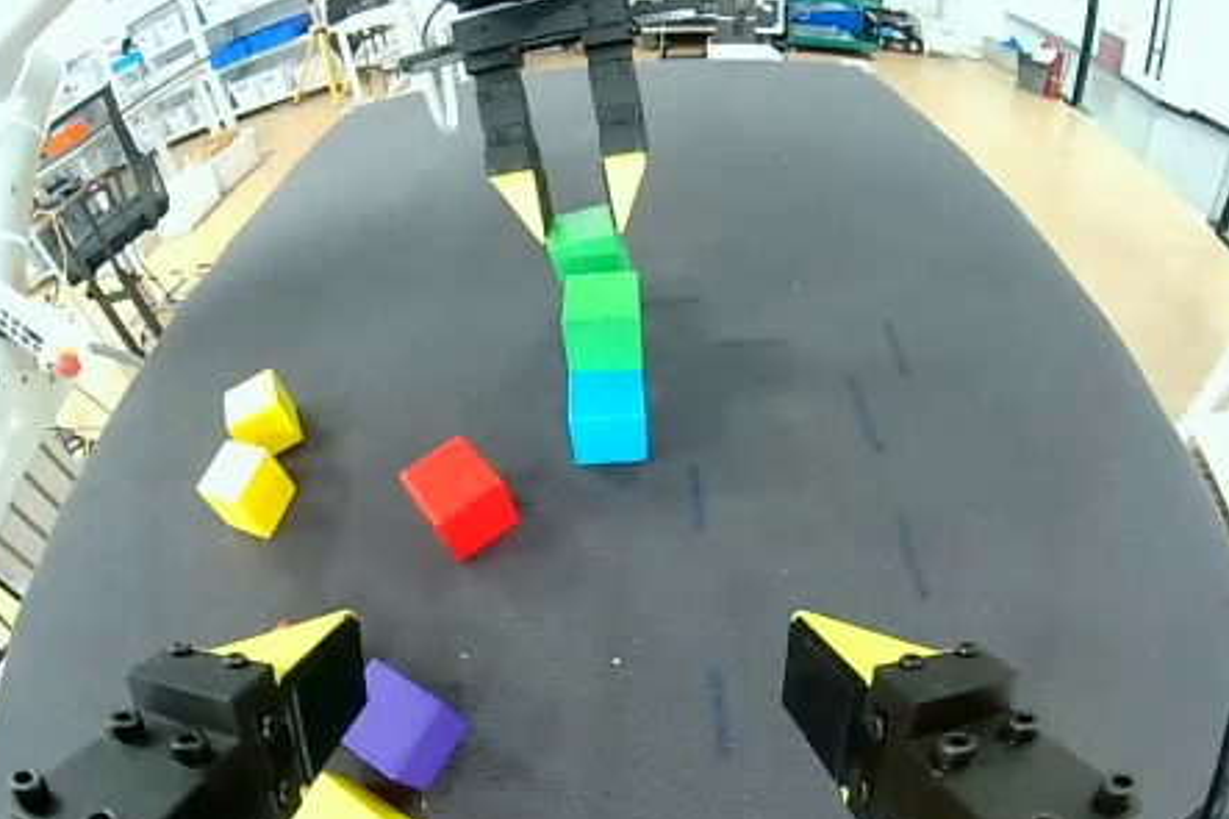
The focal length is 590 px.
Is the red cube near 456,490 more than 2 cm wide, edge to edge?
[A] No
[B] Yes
[B] Yes
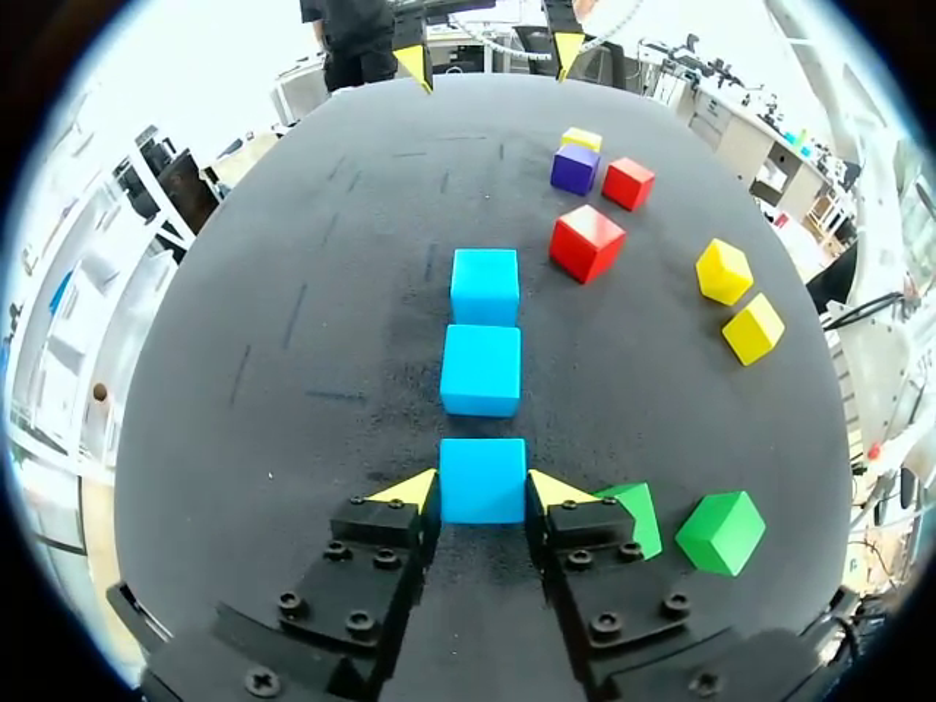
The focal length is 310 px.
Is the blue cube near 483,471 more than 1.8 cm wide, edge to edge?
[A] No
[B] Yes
[B] Yes
